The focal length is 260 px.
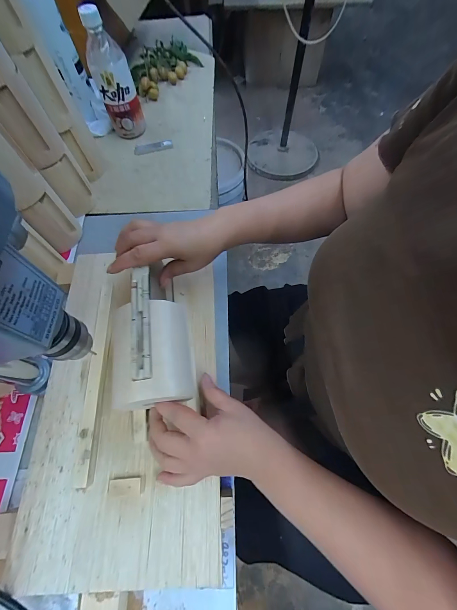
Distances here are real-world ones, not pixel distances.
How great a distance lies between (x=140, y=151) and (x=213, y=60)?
370mm

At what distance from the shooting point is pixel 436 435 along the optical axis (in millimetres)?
145

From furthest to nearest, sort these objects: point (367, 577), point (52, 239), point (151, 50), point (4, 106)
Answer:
point (151, 50) → point (52, 239) → point (4, 106) → point (367, 577)

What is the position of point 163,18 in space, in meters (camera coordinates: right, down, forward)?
(-0.189, -0.826, 0.753)

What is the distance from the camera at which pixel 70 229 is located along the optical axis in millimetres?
439

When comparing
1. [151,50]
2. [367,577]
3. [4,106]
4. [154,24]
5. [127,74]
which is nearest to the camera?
[367,577]

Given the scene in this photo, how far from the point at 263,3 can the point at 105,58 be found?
4.967 feet

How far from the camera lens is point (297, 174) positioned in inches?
57.54

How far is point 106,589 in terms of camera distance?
245 millimetres

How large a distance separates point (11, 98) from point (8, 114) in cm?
2.0

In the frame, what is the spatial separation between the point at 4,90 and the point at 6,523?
1.604 feet

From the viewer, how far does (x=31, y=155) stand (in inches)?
14.19

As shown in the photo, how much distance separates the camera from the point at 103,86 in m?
0.466

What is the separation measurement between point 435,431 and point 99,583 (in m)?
0.322

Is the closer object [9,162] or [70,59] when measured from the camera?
[9,162]

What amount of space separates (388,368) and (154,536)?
273mm

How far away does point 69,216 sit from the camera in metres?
0.439

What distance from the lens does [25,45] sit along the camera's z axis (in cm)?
33.4

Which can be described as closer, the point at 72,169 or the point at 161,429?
the point at 161,429

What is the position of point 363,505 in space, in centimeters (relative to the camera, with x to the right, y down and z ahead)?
(11.1, 16.5, 21.5)

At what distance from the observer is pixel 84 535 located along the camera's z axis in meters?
0.262

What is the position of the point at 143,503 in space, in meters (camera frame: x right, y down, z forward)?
(-0.089, 0.207, 0.272)

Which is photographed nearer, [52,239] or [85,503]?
[85,503]
